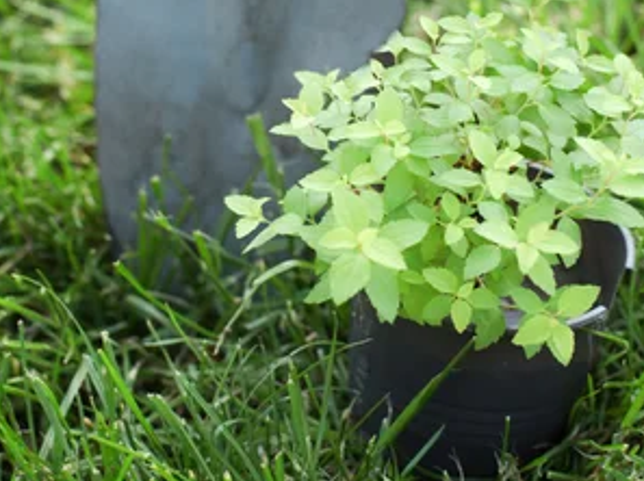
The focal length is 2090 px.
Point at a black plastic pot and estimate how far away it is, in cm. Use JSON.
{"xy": [482, 378], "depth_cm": 54.7}
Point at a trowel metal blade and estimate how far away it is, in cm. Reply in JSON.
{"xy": [217, 66], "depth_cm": 65.3}
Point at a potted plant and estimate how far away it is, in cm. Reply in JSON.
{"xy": [475, 209], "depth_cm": 55.1}
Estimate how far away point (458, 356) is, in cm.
53.6
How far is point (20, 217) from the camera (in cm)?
65.6
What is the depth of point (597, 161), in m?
0.525
